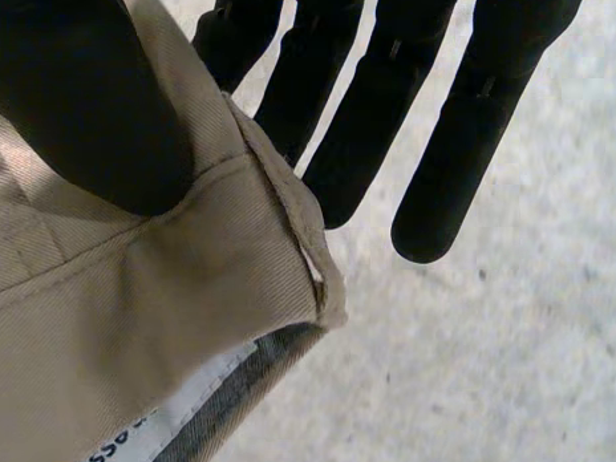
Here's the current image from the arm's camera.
Prompt: Guess how far the point at column 588, row 185 is from the lens. Answer in inches. No need to be exact. Just the number.
Response: 22

Prompt: what depth is the point at column 433, row 385 at
Answer in inches. No need to be exact. Just the number.
Response: 21

Prompt: What distance separates the point at column 463, row 413 from the camera in inches? No need to be exact. Just the number.
Response: 21

Prompt: Give me the range from the camera to the point at column 475, row 418. Answer in inches. No need to be exact. Just the number.
Response: 21

Prompt: In this picture, how far from the camera is the point at column 538, row 173 in inches? No need to be exact. Just the number.
Response: 22

Prompt: does the point at column 458, row 361 sit further than 14 inches away from the lens
Response: yes

